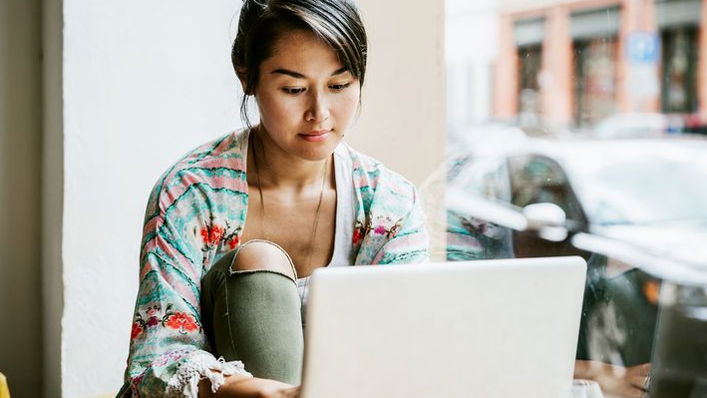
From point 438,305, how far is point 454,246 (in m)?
1.07

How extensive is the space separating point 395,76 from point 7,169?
989 mm

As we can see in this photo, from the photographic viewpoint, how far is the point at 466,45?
10.9ft

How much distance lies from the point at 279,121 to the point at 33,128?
112cm

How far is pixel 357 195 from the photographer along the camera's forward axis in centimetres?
130

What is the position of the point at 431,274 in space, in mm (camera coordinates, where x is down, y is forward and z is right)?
(72, 774, 74)

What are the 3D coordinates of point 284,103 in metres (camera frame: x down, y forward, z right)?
(-0.14, 1.15, -0.10)

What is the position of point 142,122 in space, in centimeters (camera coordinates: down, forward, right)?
(-18, 194, -50)

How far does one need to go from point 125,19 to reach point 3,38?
1.10 feet

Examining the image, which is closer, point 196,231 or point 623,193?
point 196,231

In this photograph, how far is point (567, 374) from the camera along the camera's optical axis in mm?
869

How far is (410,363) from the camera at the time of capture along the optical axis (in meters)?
0.79

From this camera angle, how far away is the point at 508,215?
1823 mm

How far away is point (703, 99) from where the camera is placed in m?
2.25

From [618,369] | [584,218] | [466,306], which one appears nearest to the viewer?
[466,306]

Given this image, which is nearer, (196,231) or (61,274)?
(196,231)

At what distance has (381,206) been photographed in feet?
4.24

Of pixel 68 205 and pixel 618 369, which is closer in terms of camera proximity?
pixel 618 369

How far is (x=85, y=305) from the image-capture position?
1.93 m

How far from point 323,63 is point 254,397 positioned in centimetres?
50

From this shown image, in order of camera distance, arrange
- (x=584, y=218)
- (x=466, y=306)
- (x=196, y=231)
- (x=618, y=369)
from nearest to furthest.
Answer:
(x=466, y=306) < (x=196, y=231) < (x=618, y=369) < (x=584, y=218)

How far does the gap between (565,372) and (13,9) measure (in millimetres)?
1680

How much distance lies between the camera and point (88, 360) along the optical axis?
1.94 m
